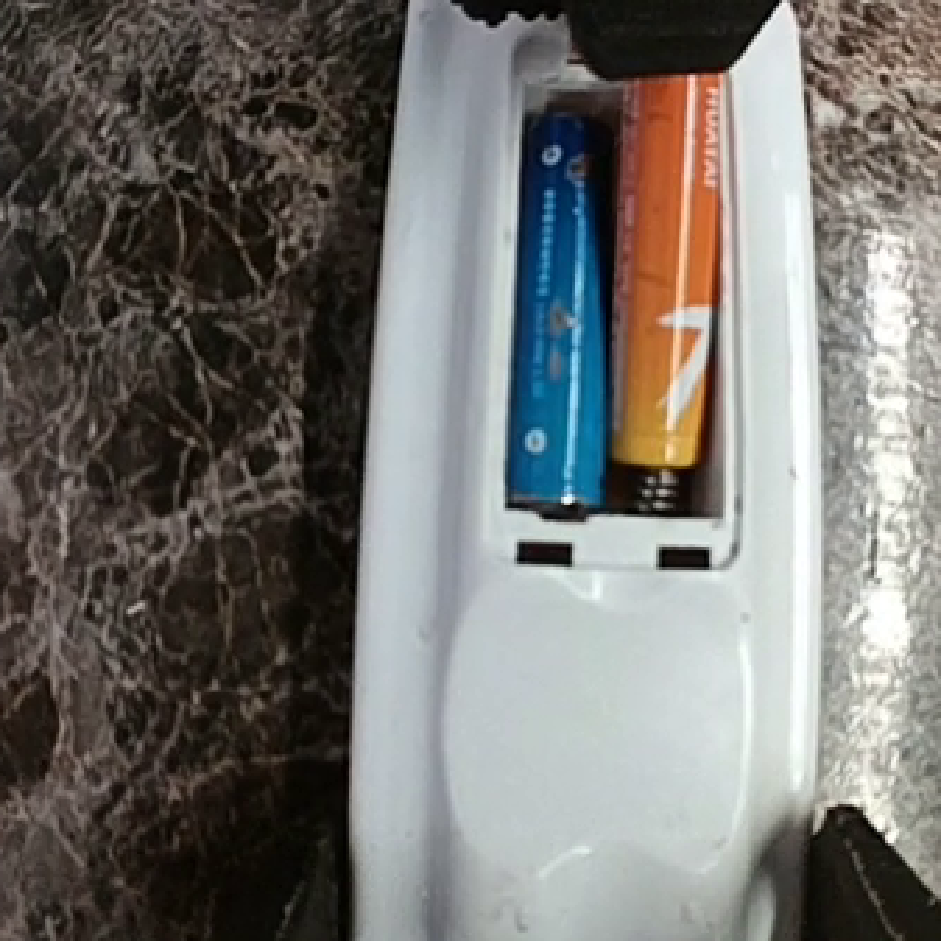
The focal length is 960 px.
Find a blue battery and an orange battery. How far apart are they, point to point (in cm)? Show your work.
Blue battery: pixel (562, 302), depth ≈ 9.6 cm
Orange battery: pixel (668, 196), depth ≈ 9.7 cm
Difference in the image plane ≈ 1.5 cm
Depth difference = 9.7 - 9.6 = 0.1 cm
Straight-line distance = √(difference in the image plane² + depth difference²) = √(1.5² + 0.1²) = 1.5 cm
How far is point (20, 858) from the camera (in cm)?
9.0
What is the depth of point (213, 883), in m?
0.093
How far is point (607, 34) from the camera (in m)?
0.076
